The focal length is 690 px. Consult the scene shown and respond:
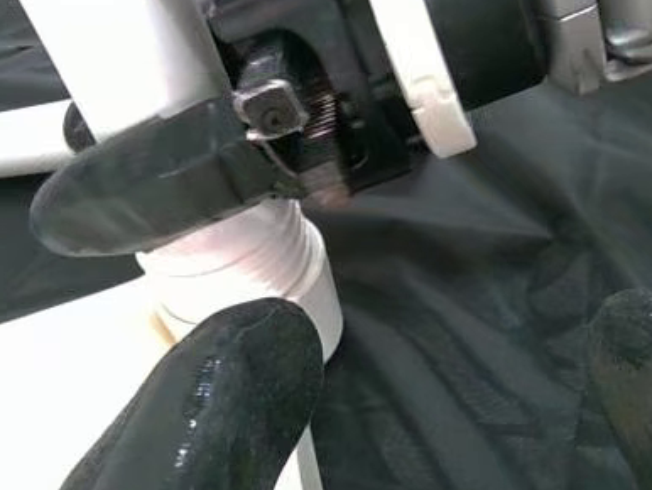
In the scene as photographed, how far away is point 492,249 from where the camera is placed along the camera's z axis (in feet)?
0.807

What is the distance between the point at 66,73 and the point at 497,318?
14.3cm

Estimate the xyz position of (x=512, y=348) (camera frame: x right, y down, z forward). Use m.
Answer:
(0.059, 0.032, 0.210)

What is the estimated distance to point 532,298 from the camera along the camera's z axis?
0.737 feet

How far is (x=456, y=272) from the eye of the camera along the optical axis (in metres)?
0.241

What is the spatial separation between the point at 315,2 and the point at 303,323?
0.076m

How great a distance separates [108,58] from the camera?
152mm

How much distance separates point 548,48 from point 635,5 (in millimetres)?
19

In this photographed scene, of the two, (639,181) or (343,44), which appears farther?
(639,181)

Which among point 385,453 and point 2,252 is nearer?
point 385,453

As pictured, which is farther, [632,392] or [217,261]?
[217,261]

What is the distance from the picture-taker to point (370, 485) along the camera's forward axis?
7.44 inches

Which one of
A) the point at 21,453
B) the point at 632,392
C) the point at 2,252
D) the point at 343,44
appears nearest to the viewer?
the point at 632,392

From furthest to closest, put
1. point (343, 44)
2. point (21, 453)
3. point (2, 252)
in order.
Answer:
point (2, 252), point (21, 453), point (343, 44)

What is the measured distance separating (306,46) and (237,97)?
21mm

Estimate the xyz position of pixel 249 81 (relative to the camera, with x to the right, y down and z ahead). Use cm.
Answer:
(-1.5, -3.2, 14.0)

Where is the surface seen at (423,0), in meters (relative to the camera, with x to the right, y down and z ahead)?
(0.020, -0.049, 0.141)

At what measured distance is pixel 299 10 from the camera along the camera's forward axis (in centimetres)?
14.7

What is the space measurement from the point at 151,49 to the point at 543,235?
0.506 ft

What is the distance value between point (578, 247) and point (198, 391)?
196 millimetres

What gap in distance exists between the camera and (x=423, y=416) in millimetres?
200

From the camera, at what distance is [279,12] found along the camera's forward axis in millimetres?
148

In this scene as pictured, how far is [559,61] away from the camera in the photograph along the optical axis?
0.147 m
